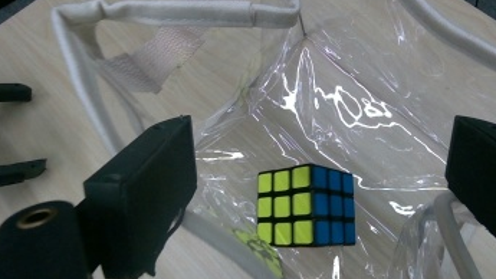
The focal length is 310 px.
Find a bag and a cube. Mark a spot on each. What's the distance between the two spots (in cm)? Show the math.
Bag: at (318, 69), depth ≈ 33.2 cm
Cube: at (306, 191), depth ≈ 23.6 cm
Offset across the image ≈ 10.6 cm
Depth offset = 33.2 - 23.6 = 9.6 cm
Straight-line distance = √(offset across the image² + depth offset²) = √(10.6² + 9.6²) = 14.3 cm
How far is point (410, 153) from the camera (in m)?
0.297
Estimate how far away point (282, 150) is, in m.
0.304
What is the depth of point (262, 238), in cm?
25.9
